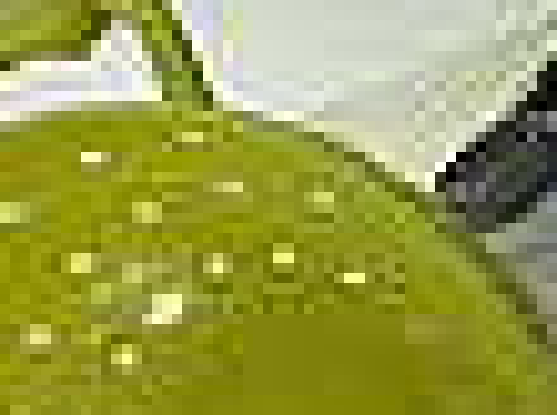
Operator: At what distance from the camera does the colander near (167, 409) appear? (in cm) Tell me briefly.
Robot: From the lens, the colander near (167, 409) is about 19.4 centimeters away.
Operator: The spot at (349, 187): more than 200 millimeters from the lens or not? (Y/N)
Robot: N
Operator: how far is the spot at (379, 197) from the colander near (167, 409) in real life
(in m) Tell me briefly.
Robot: The Euclidean distance from the colander near (167, 409) to the spot at (379, 197) measures 0.074 meters.
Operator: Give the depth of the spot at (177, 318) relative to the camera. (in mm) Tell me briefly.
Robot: The spot at (177, 318) appears at a camera distance of 194 millimeters.
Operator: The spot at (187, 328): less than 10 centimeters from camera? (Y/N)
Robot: N
